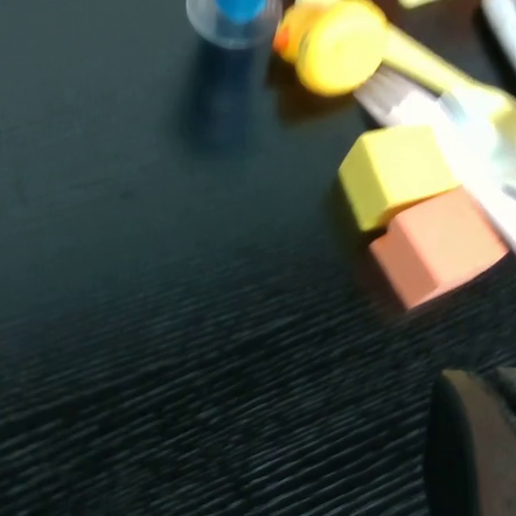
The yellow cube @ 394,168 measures 48 millimetres across.
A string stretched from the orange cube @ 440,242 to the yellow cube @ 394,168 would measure 38 millimetres.
